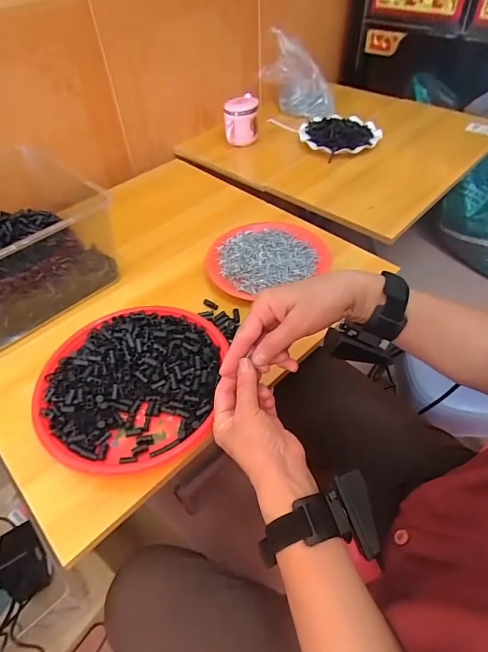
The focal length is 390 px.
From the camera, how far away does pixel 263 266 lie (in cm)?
62.8

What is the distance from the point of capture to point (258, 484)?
33.7cm

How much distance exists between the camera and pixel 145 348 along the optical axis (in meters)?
0.51

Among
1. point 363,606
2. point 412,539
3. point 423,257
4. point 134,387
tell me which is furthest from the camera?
point 423,257

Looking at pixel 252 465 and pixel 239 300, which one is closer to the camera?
pixel 252 465

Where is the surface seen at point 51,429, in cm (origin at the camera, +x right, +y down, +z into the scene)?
(-22.0, 11.8, 44.9)

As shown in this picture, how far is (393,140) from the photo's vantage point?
95.4 centimetres

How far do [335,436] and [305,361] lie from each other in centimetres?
10.8

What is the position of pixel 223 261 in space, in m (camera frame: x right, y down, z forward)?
(-0.033, -0.105, 0.641)

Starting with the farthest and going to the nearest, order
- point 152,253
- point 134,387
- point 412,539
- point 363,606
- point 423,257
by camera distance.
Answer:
point 423,257 → point 152,253 → point 134,387 → point 412,539 → point 363,606

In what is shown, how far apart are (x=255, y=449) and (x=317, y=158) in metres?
0.74

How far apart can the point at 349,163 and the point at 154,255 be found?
0.49 metres

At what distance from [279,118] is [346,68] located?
14.91 inches

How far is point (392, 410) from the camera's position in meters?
0.53

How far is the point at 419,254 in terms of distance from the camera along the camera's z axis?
1.34m

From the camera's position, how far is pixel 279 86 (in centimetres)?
104.4

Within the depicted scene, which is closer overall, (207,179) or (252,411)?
(252,411)

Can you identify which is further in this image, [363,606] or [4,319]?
[4,319]

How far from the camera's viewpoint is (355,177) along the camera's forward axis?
0.85 m

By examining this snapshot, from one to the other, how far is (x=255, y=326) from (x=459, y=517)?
0.23 m

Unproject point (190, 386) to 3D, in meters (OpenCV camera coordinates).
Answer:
(-0.066, 0.074, 0.483)

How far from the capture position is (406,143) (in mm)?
955

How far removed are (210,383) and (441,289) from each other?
1.13 meters
